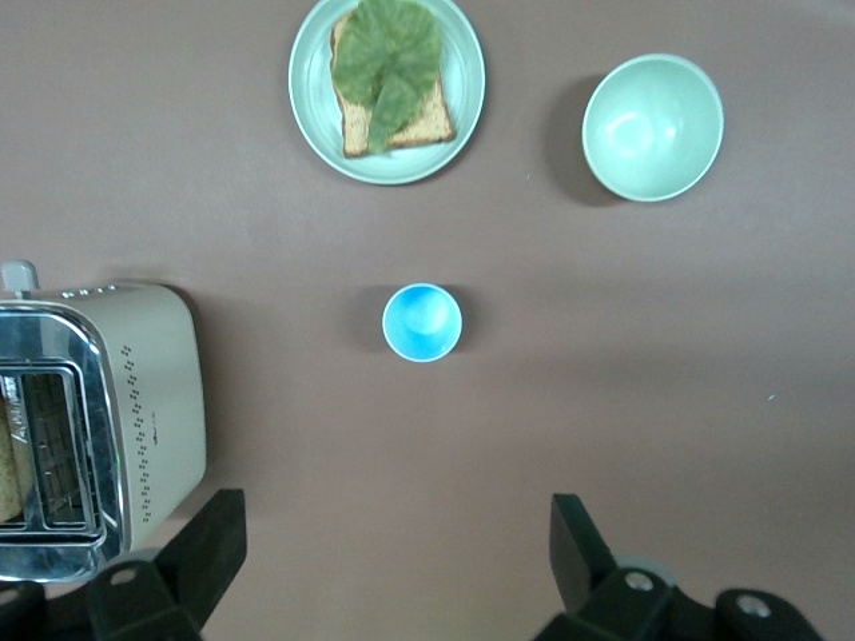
To reach the toaster, the blue cup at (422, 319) would have to move horizontally in the image, toward the left.
The vertical direction in the image that takes the gripper away from the blue cup is down.
